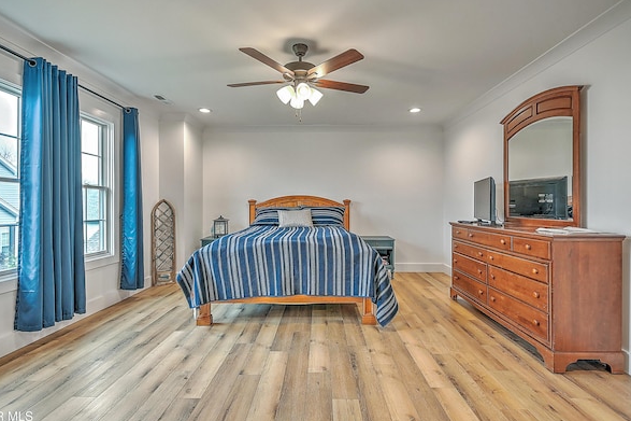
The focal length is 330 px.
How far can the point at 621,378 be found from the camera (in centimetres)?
219

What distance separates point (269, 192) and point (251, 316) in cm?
267

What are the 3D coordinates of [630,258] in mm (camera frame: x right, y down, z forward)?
(2152, 330, 2239)

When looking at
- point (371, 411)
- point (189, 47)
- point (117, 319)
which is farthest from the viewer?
point (117, 319)

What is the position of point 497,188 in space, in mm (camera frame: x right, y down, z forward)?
(2181, -259, 3954)

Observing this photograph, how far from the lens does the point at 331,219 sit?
5.18 meters

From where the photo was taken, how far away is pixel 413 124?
5567 millimetres

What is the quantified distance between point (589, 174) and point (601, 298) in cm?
97

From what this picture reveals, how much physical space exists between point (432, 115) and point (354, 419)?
4453 millimetres

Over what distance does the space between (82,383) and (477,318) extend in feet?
11.1

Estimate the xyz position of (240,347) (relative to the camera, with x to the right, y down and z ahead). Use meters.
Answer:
(-0.61, 1.11, 2.74)

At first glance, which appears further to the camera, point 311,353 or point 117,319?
point 117,319

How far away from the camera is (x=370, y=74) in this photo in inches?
137

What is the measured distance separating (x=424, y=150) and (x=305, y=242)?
3.42 meters

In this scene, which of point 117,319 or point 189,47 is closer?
point 189,47

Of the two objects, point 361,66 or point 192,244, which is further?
point 192,244

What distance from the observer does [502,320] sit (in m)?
2.89

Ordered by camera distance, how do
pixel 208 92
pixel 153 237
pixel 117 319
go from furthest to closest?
pixel 153 237 > pixel 208 92 > pixel 117 319

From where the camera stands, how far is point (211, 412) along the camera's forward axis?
1863 millimetres

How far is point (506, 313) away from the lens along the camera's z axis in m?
2.84

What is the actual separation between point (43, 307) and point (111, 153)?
200 centimetres

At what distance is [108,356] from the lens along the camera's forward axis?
2.57m

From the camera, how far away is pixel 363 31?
2581 mm
